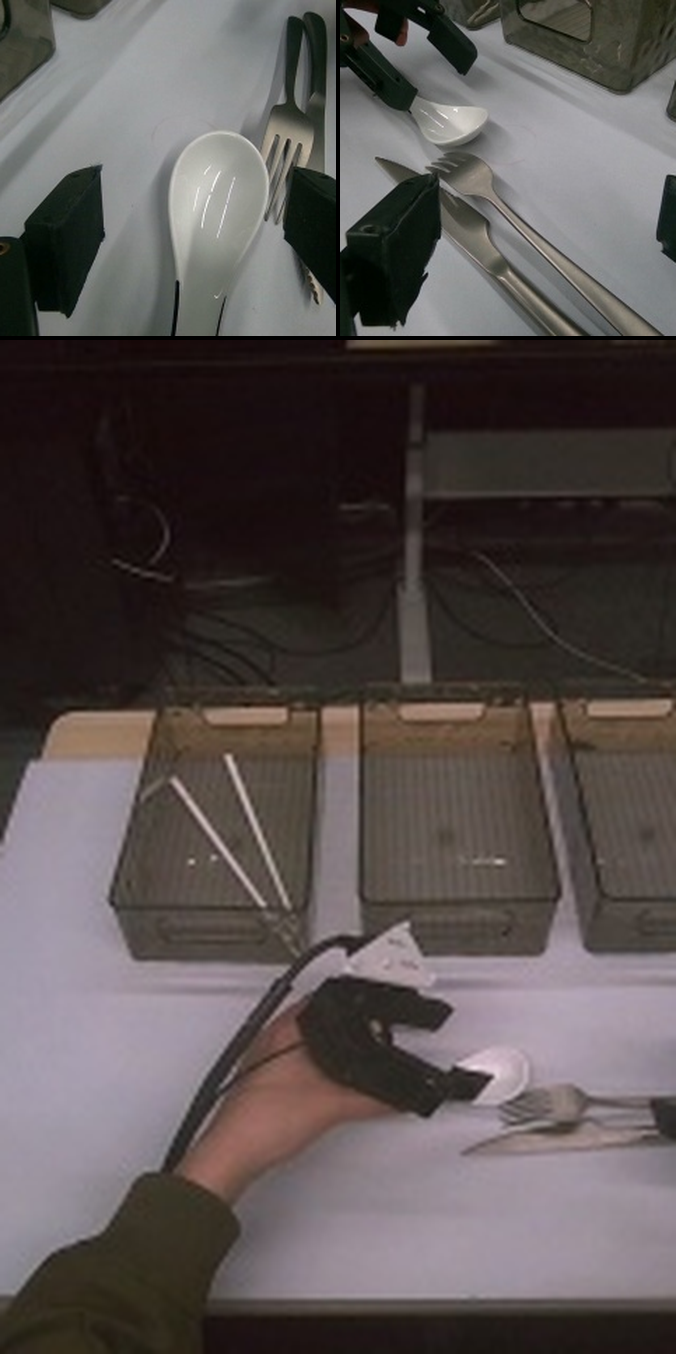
Question: Report the depth value at the spot at pixel (435, 217). Measure in inches.
Answer: about 3.6in

Question: Work out which of the spoon at pixel (449, 122) and the fork at pixel (503, 204) is closer to the camera.
Answer: the fork

Question: Along the viewing direction, how far away is the spot at pixel (460, 256) in inches?
Answer: about 6.3in

